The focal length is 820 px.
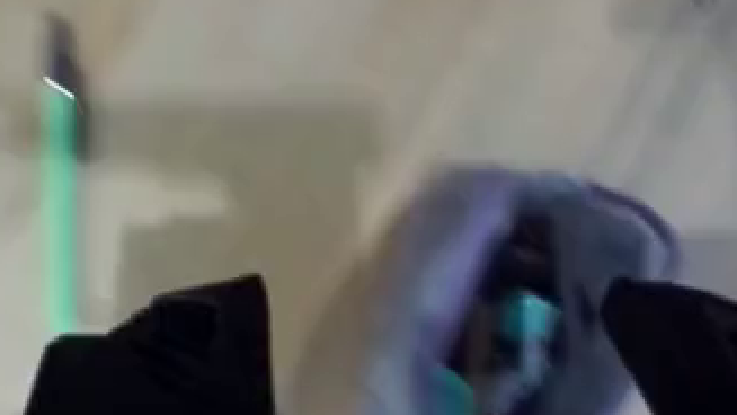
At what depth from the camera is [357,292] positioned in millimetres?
400

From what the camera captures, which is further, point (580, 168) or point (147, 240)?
point (580, 168)

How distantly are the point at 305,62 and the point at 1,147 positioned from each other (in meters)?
0.150

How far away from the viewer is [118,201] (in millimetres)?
376

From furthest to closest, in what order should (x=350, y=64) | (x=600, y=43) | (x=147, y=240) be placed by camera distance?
(x=600, y=43) → (x=350, y=64) → (x=147, y=240)

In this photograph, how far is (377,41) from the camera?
411 mm

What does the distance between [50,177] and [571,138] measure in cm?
25.7

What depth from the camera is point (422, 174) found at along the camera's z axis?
0.412 m

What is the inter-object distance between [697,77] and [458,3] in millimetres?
130

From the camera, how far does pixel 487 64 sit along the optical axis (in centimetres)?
42.4

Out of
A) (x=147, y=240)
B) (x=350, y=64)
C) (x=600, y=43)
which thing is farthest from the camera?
(x=600, y=43)

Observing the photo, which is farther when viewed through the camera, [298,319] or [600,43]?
[600,43]

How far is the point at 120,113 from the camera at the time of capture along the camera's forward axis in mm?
379

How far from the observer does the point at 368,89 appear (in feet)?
1.339

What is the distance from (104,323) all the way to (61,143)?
0.087 metres

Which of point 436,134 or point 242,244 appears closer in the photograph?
point 242,244

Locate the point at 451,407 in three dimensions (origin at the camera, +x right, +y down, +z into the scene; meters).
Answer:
(0.035, 0.086, 0.360)

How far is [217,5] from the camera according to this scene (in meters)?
0.393

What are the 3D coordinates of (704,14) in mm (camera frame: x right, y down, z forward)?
(169, -98, 453)

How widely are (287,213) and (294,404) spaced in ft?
0.302

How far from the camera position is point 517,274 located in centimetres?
38.3

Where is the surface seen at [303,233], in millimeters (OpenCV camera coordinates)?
(-32, 13, 396)

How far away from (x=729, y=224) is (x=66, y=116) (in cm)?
33.5
